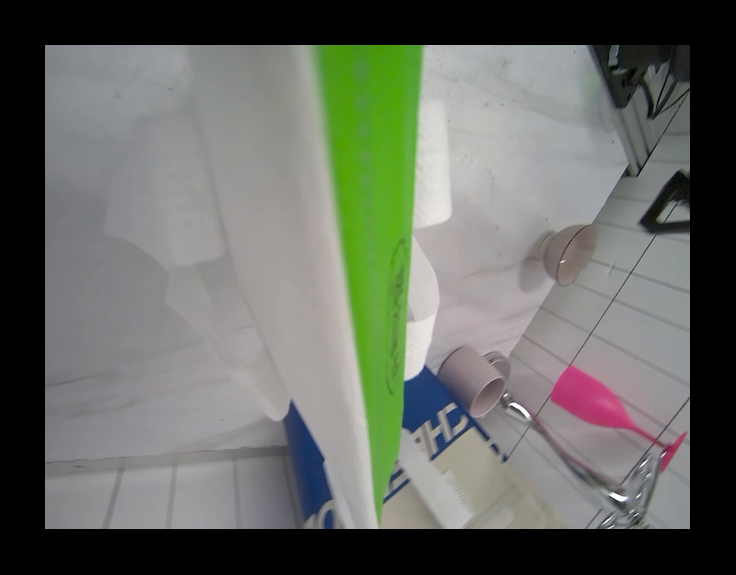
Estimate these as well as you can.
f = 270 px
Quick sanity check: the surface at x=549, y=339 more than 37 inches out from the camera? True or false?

false

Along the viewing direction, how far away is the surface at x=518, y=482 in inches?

9.8

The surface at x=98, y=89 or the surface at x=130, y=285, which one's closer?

surface at x=98, y=89

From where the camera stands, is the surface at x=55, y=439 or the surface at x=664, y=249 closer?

surface at x=55, y=439

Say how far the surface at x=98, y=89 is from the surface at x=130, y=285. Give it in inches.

5.9

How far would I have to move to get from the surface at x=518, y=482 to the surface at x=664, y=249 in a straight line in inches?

23.7

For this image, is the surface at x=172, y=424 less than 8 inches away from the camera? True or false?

false

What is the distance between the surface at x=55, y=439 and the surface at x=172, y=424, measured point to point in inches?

4.0

